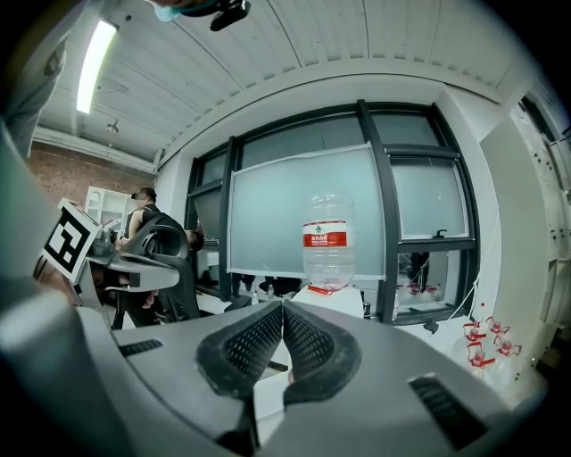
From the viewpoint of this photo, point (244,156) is 1.60 m away.
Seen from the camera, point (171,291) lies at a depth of 0.50 m.
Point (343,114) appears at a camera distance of 1.13 m.
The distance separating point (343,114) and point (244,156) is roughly 1.31 m.
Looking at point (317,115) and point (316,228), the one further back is point (317,115).
